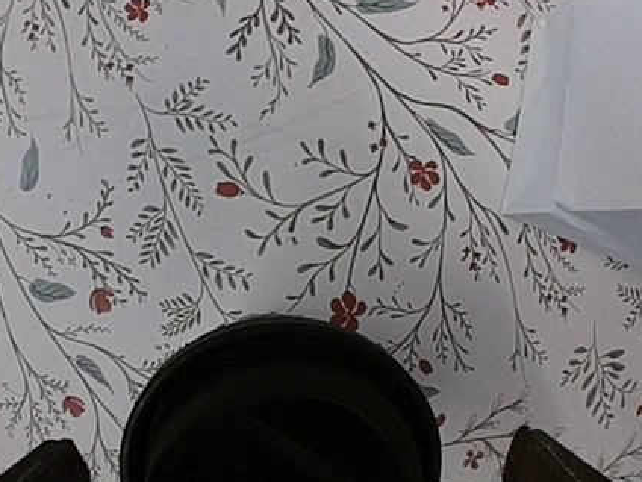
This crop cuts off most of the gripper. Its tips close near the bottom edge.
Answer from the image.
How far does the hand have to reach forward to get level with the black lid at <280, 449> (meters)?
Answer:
0.015 meters or so.
